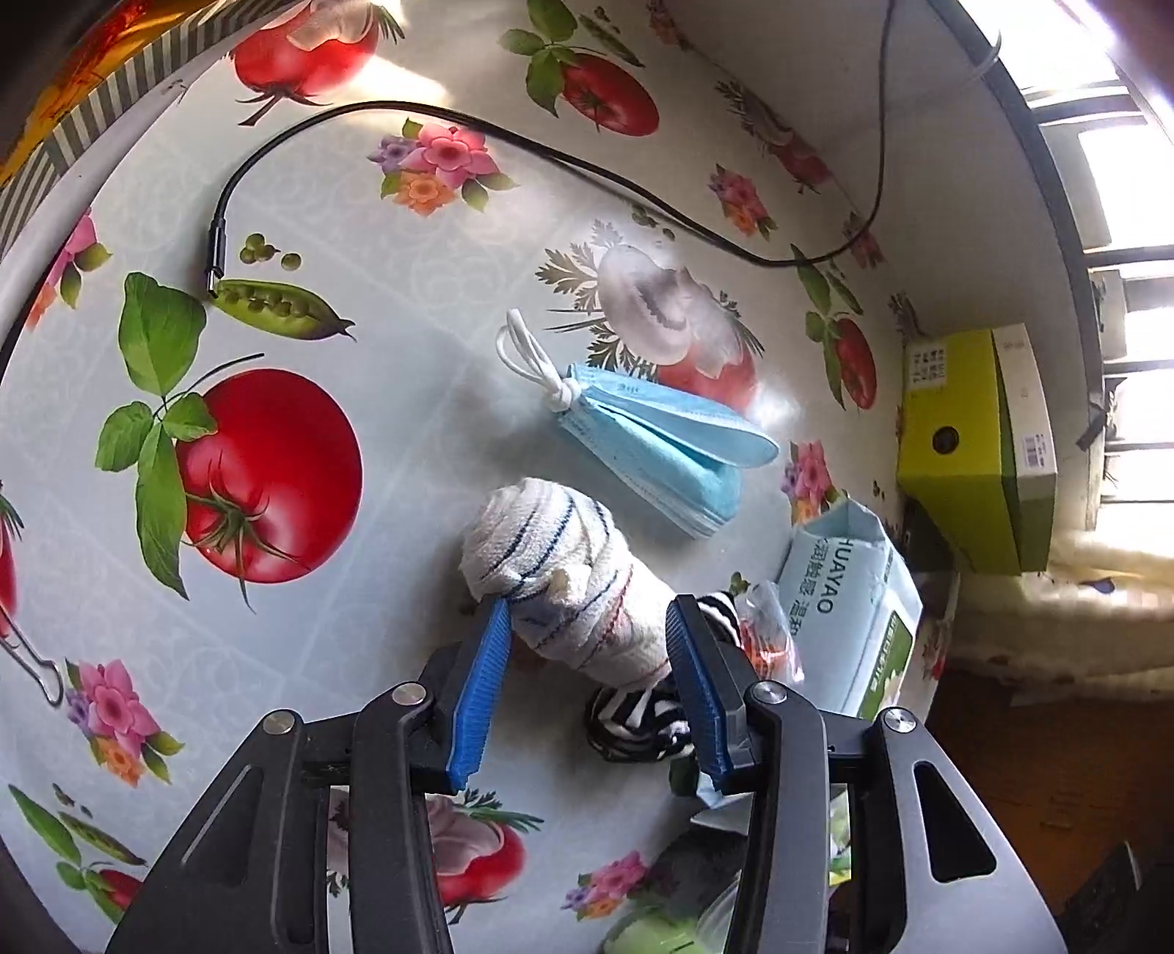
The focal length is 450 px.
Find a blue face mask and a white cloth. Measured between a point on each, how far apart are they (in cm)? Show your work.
Blue face mask: at (674, 445), depth ~ 15.5 cm
White cloth: at (588, 607), depth ~ 12.3 cm
Offset in the image plane ~ 5.7 cm
Depth offset = 15.5 - 12.3 = 3.2 cm
Straight-line distance = sqrt(offset in the image plane**2 + depth offset**2) = sqrt(5.7**2 + 3.2**2) = 6.5 cm
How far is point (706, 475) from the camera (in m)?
0.17
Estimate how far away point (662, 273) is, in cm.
19.0
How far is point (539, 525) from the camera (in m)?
0.12
